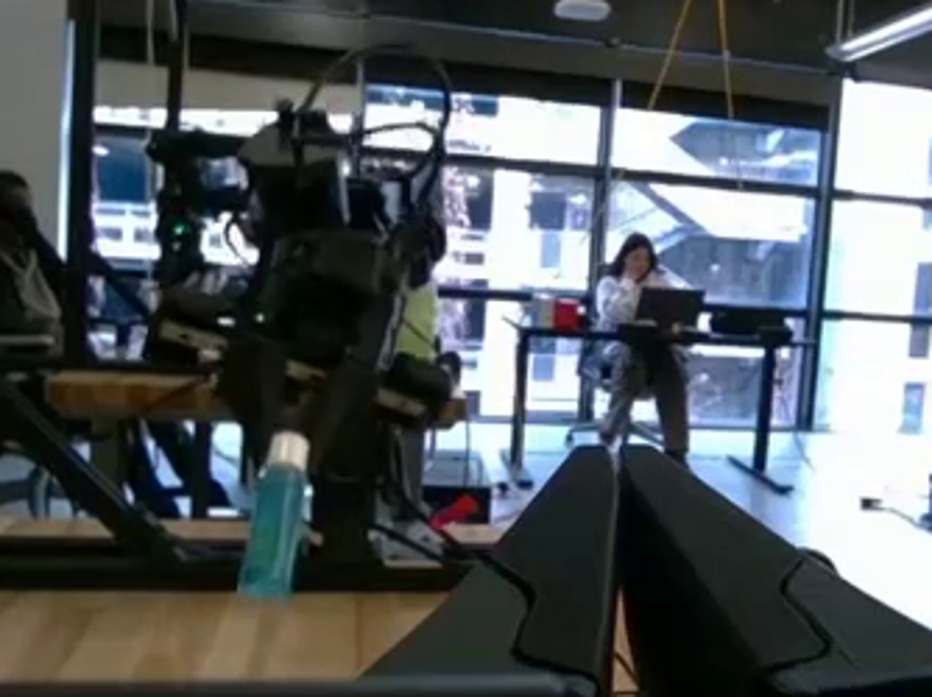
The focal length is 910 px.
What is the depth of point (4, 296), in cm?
284.5
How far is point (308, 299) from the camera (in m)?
0.556
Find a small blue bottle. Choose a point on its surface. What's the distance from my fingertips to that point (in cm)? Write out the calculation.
Where the fingertips would meet: at (632, 491), depth ≈ 10.9 cm
Small blue bottle: at (280, 497), depth ≈ 50.1 cm
Ahead = object depth − fingertip depth = 50.1 − 10.9 = 39.2 cm
Right of the fingertips ≈ -15.7 cm
Down from the fingertips ≈ 7.1 cm
Total distance = √(ahead² + right² + down²) = √(39.2² + (-15.7)² + 7.1²) = 42.8 cm
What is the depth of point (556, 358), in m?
4.610
